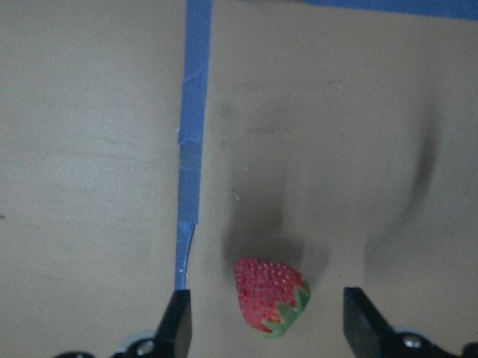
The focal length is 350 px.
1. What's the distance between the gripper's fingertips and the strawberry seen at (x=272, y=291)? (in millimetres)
9mm
